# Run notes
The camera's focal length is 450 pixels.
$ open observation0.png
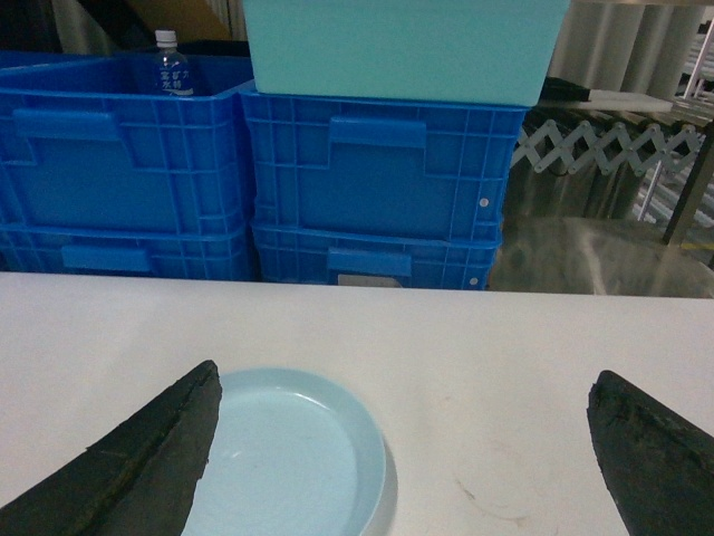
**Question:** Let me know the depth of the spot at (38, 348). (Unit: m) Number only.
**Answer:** 0.429

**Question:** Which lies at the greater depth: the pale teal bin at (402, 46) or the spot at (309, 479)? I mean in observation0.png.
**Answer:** pale teal bin at (402, 46)

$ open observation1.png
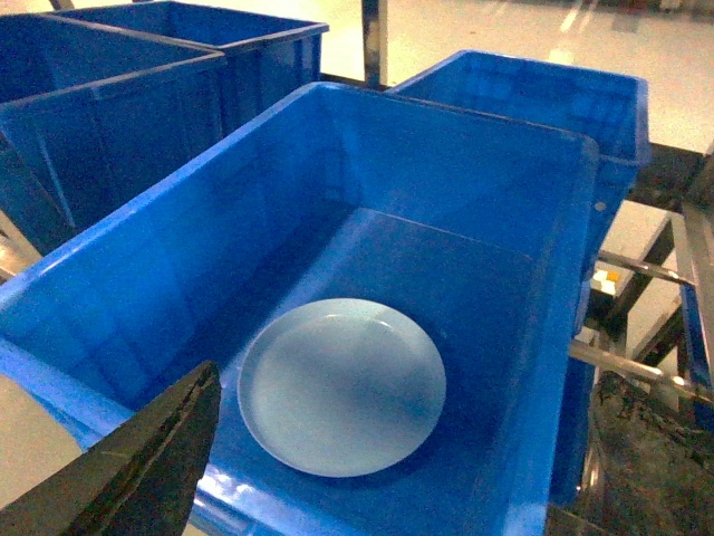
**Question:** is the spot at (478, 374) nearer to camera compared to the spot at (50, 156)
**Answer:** Yep

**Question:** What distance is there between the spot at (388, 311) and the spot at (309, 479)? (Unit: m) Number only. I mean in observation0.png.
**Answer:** 0.225

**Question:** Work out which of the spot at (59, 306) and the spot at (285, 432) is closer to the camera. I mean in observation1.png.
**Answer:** spot at (59, 306)

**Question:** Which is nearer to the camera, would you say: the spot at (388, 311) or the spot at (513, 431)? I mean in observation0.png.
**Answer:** spot at (513, 431)

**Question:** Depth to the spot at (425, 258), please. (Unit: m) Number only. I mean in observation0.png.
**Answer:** 0.557

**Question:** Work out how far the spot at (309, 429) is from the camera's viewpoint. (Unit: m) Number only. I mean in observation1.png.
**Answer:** 0.384

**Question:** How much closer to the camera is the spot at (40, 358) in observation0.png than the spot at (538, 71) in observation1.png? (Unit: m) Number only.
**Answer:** 0.407

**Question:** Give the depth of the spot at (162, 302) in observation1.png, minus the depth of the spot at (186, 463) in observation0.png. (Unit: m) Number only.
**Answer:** 0.307

